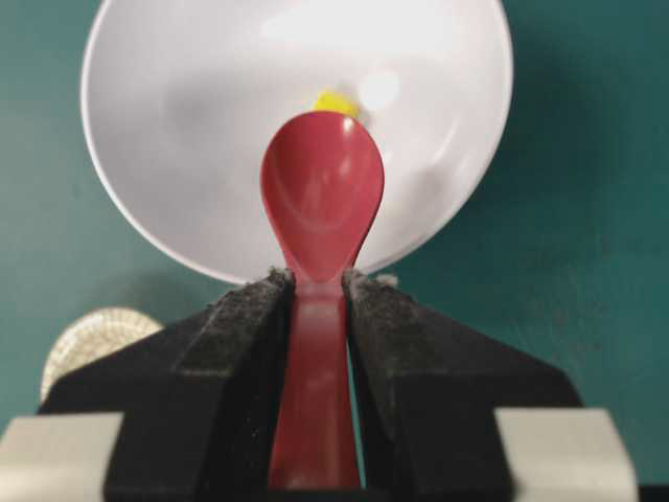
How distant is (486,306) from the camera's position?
27.6 centimetres

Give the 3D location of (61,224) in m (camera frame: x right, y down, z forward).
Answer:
(-0.121, -0.016, 0.305)

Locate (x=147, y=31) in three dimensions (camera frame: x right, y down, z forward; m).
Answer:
(-0.071, -0.090, 0.266)

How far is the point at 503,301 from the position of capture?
0.905 feet

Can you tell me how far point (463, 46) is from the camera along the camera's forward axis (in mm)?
253

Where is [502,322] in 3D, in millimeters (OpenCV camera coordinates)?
(69, 25, 274)

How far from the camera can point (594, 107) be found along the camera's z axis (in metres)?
0.28

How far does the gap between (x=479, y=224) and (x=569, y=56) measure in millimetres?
81

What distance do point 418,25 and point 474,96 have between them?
1.72 inches

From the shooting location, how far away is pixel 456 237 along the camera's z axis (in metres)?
0.28

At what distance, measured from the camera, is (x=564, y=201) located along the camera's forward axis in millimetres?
278

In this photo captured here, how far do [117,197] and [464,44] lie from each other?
138 millimetres

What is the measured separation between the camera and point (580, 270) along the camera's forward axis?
27.3 centimetres

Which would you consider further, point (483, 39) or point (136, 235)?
point (136, 235)

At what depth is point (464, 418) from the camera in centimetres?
7.8

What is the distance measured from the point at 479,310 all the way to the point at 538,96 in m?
0.09

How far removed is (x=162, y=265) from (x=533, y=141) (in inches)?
6.57

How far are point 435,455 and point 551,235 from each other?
0.22m

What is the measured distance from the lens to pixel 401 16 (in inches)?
10.74

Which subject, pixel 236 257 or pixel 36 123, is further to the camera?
pixel 36 123

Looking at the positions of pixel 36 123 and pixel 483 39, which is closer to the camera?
pixel 483 39
